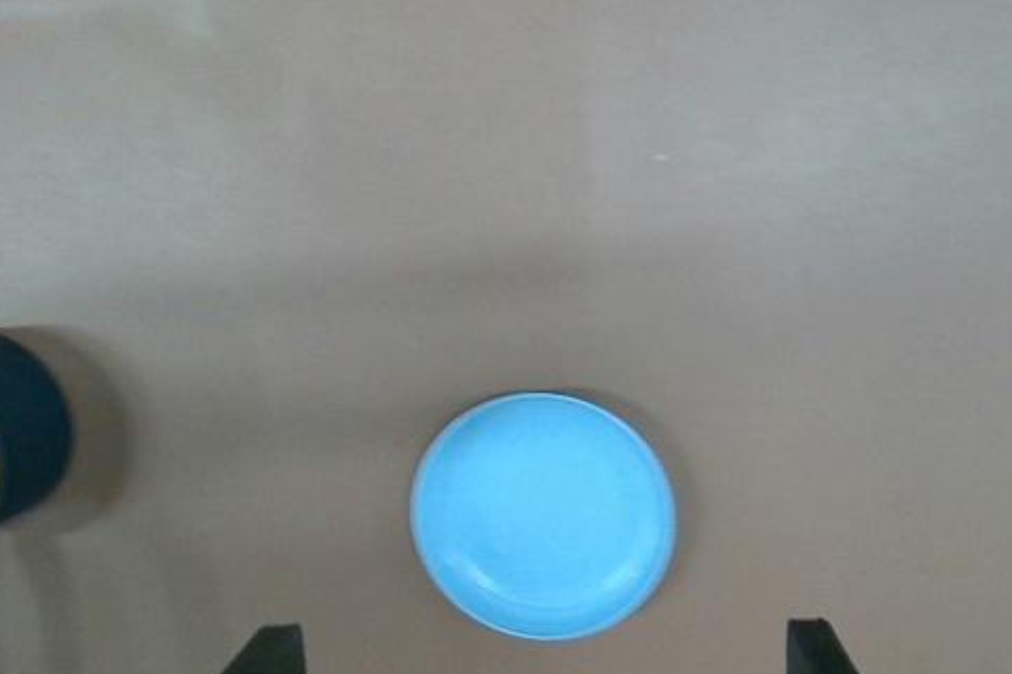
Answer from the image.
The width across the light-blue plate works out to 203mm.
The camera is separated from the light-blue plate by 639mm.
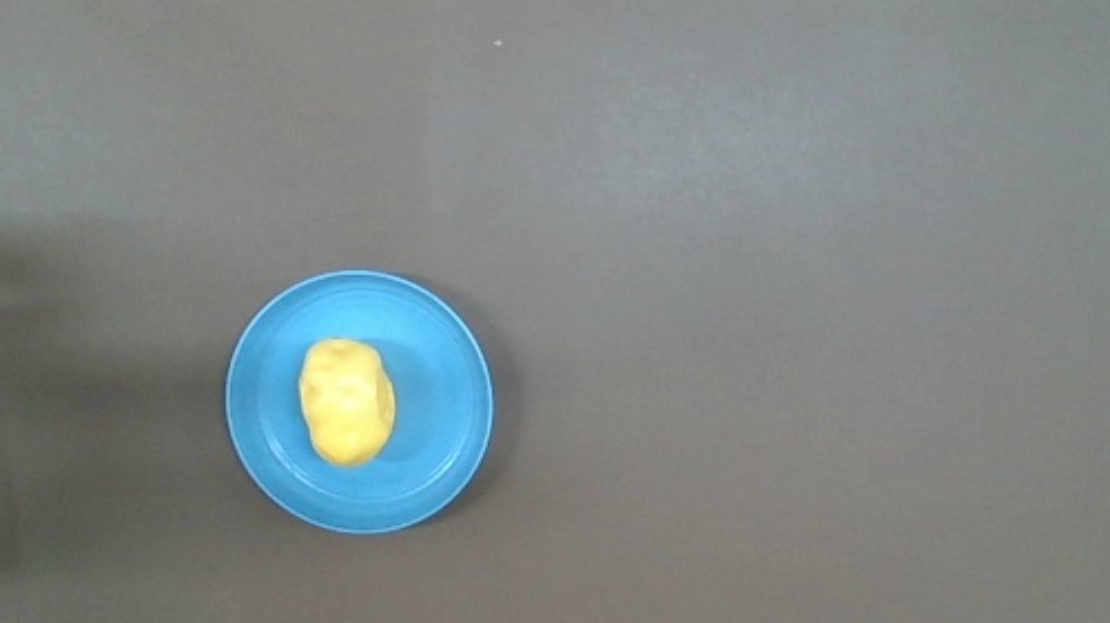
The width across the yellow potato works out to 63mm.
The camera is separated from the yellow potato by 601mm.
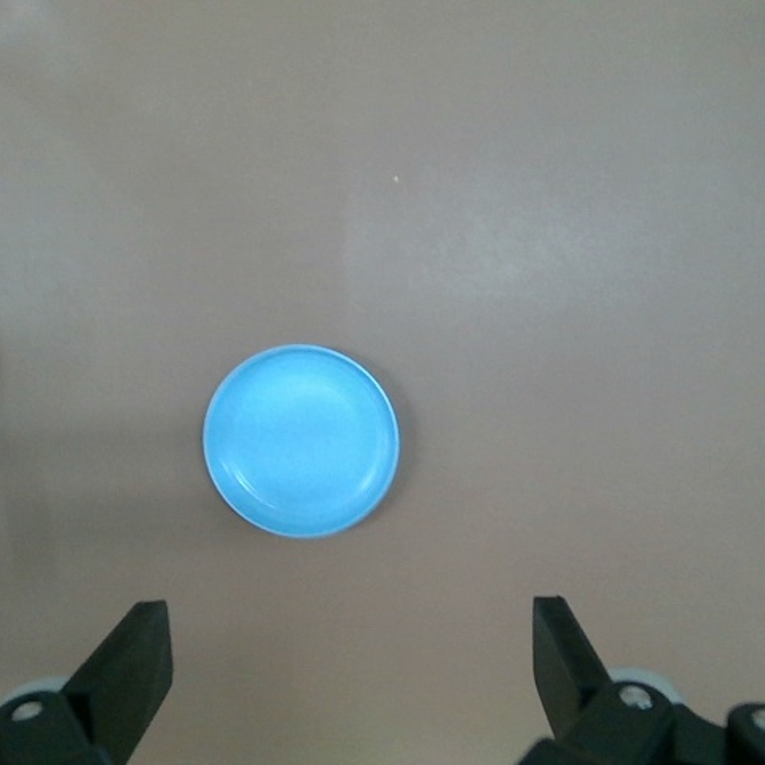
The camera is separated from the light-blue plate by 642mm.
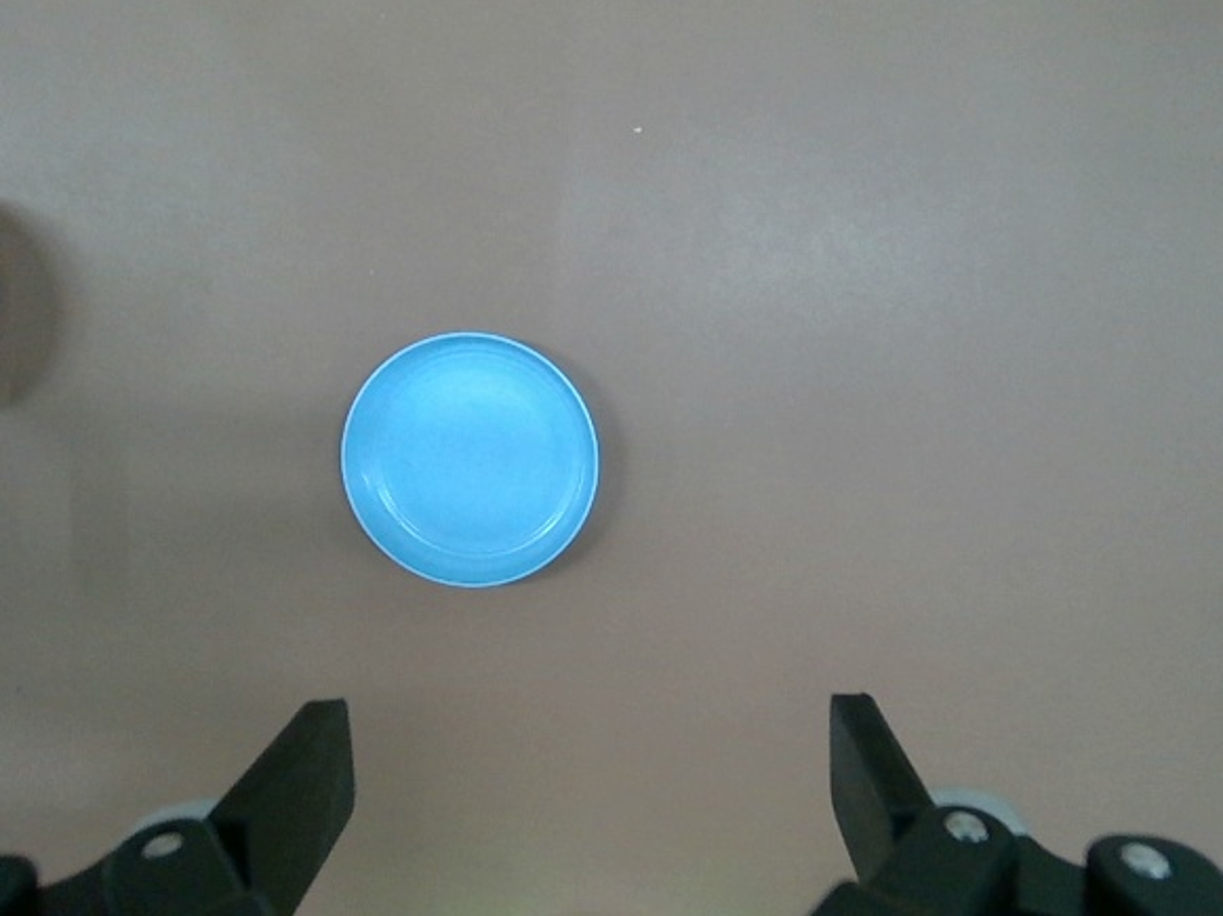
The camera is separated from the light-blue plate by 640mm.
